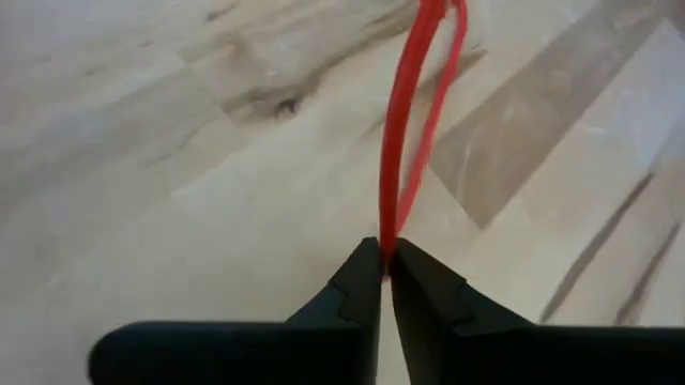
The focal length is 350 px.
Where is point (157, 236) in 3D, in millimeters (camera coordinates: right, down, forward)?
(-60, 13, 110)

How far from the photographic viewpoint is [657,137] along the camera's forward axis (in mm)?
226

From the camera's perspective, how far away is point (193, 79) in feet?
0.421

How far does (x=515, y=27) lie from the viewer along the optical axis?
20.6 centimetres

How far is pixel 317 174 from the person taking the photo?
5.31 inches

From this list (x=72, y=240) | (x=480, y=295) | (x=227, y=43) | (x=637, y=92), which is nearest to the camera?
(x=480, y=295)

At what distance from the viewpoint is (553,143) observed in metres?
0.189

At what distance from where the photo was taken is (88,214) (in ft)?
0.344

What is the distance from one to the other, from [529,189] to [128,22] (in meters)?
0.188

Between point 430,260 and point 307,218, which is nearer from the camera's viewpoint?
point 430,260

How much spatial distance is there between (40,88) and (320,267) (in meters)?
0.109

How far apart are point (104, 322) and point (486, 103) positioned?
0.604ft

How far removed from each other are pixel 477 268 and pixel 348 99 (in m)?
0.092

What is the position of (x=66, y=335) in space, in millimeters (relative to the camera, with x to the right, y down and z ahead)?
(-78, 39, 95)

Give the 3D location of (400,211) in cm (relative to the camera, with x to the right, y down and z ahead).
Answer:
(2.3, 0.6, 14.2)

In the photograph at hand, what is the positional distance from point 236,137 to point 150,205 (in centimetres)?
3.7

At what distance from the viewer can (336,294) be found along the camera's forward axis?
2.68 inches

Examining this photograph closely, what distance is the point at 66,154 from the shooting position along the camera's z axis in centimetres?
10.7

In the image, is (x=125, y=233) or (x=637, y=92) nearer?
(x=125, y=233)

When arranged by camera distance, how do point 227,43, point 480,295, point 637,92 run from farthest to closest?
point 637,92
point 227,43
point 480,295

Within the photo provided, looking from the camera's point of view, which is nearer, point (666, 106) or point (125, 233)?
point (125, 233)

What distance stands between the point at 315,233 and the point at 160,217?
0.052m

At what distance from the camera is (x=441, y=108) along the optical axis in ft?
0.548
